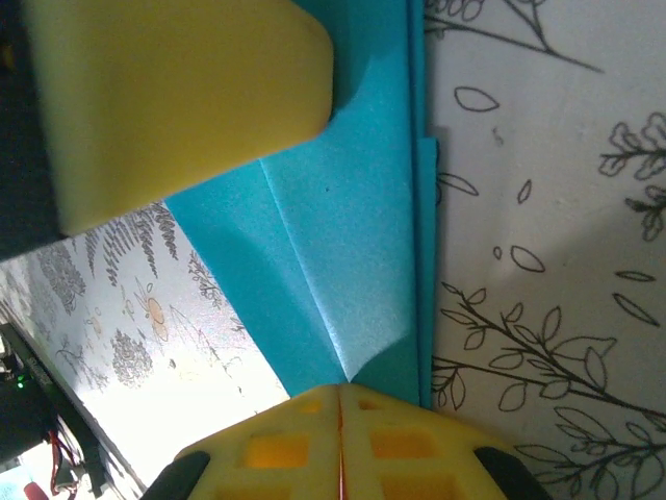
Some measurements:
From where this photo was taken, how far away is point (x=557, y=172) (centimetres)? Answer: Roughly 5.2cm.
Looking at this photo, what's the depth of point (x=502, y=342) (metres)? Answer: Roughly 0.064m.
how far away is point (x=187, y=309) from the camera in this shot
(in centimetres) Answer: Roughly 13.3cm.
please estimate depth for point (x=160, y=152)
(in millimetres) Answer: Roughly 45mm.
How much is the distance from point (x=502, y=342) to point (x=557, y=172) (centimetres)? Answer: Roughly 2.8cm.
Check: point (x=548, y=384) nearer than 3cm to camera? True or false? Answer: False.
